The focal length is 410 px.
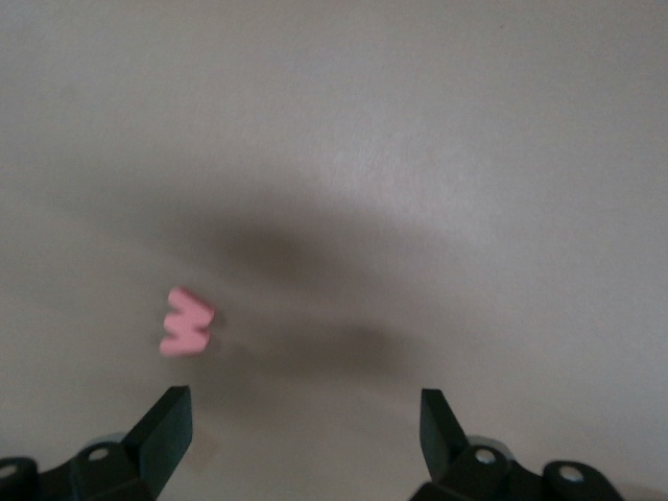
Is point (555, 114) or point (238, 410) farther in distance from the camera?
point (238, 410)

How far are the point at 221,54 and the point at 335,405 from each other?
0.196 m

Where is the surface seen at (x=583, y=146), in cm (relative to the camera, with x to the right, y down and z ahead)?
(12.8, -5.5, 20.7)

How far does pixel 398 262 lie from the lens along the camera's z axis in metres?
0.216

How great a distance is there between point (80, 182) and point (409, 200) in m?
0.174

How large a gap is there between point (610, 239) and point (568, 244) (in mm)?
22

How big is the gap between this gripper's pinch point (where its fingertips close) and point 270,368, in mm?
65

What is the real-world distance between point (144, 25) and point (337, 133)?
11.2 centimetres

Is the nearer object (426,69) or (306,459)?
(426,69)

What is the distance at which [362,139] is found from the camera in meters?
0.208

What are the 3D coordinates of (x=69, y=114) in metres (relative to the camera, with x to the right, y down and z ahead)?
(-0.139, -0.072, 0.208)

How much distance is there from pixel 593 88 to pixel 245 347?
227mm

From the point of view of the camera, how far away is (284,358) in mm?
223

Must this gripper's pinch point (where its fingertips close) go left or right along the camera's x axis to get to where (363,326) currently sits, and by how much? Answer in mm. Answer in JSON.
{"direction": "right", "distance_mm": 26}

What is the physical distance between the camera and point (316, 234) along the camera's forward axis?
0.704ft

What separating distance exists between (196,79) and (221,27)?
0.029 m

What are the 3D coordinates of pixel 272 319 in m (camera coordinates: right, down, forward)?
(-0.035, 0.037, 0.220)

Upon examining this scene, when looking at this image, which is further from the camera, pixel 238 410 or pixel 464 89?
pixel 238 410

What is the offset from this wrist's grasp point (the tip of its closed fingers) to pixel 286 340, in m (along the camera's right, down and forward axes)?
(-0.017, -0.011, 0.058)

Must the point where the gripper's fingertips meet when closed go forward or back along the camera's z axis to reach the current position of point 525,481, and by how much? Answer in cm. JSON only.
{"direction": "back", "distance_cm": 6.2}

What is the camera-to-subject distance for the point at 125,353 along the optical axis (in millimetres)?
224

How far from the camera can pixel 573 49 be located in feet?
0.663

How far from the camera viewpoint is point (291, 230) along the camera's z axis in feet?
0.703

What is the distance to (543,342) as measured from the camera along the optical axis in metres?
0.220

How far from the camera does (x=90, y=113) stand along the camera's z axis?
20.8 cm
